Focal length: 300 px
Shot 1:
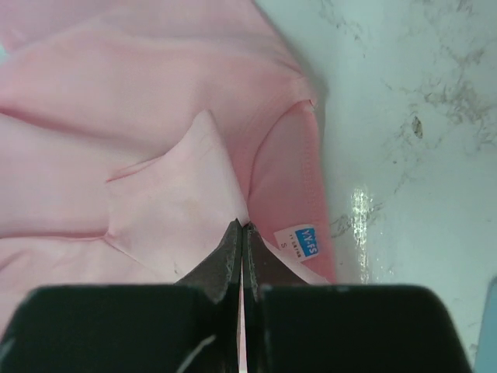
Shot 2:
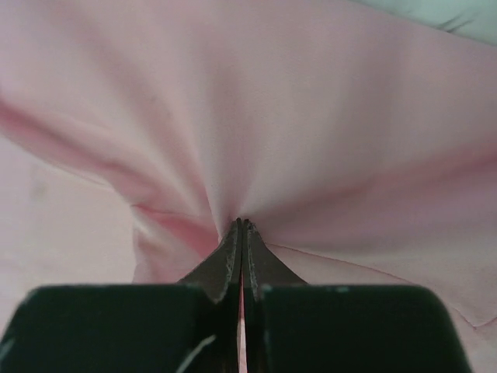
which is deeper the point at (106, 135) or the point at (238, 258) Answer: point at (106, 135)
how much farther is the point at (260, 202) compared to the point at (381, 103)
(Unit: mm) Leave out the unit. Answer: 23
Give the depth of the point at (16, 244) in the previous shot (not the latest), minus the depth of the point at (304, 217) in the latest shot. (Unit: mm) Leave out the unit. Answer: 133
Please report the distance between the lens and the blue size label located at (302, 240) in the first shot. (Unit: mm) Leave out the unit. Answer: 215
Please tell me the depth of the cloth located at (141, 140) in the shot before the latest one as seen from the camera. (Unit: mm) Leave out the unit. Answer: 239
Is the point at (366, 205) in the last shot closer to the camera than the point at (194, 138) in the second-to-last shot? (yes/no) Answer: Yes.
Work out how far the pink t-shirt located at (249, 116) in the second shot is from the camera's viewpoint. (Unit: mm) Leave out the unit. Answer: 139
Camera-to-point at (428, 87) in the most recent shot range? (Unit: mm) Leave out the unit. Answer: 119
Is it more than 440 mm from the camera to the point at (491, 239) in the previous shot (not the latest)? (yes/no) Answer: No.
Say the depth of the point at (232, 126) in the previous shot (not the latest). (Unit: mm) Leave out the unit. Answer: 218
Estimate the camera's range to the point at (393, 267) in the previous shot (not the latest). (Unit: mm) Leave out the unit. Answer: 205
